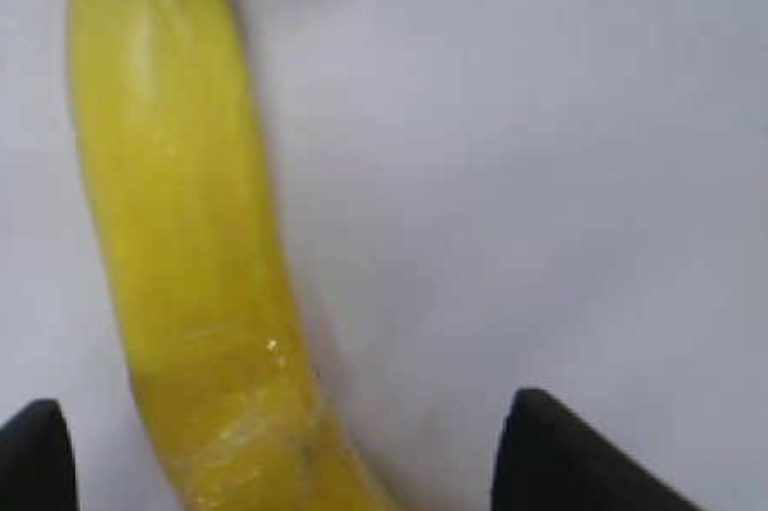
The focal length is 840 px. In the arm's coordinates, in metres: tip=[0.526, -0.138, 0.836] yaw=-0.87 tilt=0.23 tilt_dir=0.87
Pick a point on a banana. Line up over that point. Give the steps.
Banana: at (228, 376)
Spot straight below the gripper: (291, 431)
Error right in the image ≈ -0.010 m
Error up in the image ≈ 0.010 m
Image right, in the arm's axes = (cos(yaw), sin(yaw)) = (cos(-0.87), sin(-0.87)) = (0.645, -0.764)
Image up, in the arm's axes = (-sin(yaw), cos(yaw)) = (0.764, 0.645)
Move = error right × image right + error up × image up = -0.010 × (0.645, -0.764) + 0.010 × (0.764, 0.645) = (0.001, 0.014) m
New position = tip + move = (0.526, -0.138) + (0.001, 0.014) = (0.527, -0.124) m
Distance to move = √(0.001² + 0.014²) = 0.014 m
Lined up already (within 0.02 m)? 0.014 < 0.02, so yes
